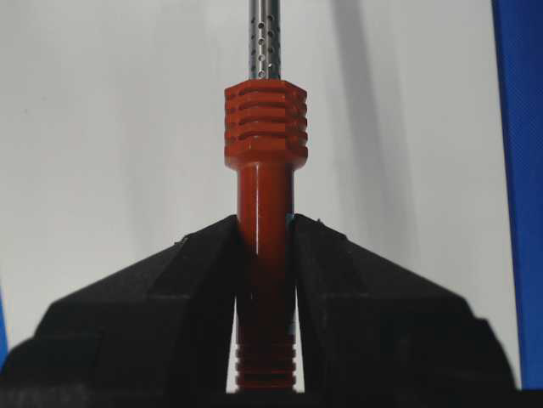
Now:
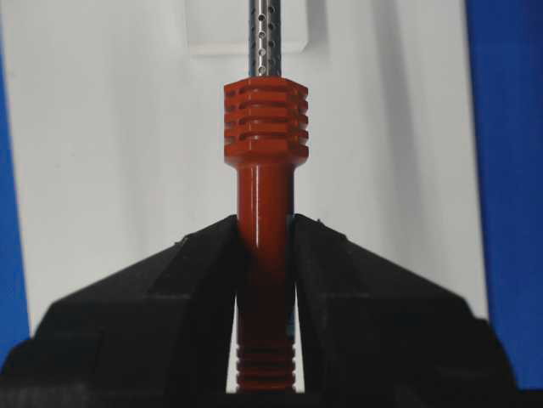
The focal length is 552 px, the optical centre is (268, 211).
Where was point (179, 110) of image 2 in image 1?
[162, 49]
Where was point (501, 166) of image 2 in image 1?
[526, 108]
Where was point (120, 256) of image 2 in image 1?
[102, 215]
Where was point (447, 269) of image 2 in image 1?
[465, 224]
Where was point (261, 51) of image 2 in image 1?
moved
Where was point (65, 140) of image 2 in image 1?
[35, 85]
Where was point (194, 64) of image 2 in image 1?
out of view
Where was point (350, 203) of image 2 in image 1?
[358, 152]
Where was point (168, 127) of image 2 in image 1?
[150, 69]
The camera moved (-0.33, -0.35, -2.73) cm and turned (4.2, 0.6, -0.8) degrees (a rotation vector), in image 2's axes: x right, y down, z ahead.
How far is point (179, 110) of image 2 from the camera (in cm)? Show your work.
In image 1: (162, 49)
Lens distortion: small
With the camera's turn undone = (162, 49) rotated by (-4.2, -0.6, 0.8) degrees = (160, 90)
Parallax in y = 90 − 110 = -20 px
Pixels from centre = 90 − 211 = -121 px
Depth = (focal length × move down − pixels from centre × move ahead) ÷ parallax = (552 × (-0.35) − (-121) × (-2.73)) ÷ (-20) = (-193.2 − 330.33) ÷ (-20) = -523.53 ÷ (-20) = 26.2 cm
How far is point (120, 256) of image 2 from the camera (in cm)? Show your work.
In image 1: (102, 215)
Lens distortion: small
With the camera's turn undone = (102, 215) rotated by (-4.2, -0.6, 0.8) degrees = (95, 253)
Parallax in x = 95 − 120 = -25 px
Pixels from centre = 95 − 268 = -173 px
Depth = (focal length × move right − pixels from centre × move ahead) ÷ parallax = (552 × (-0.33) − (-173) × (-2.73)) ÷ (-25) = (-182.16 − 472.29) ÷ (-25) = -654.45 ÷ (-25) = 26.2 cm
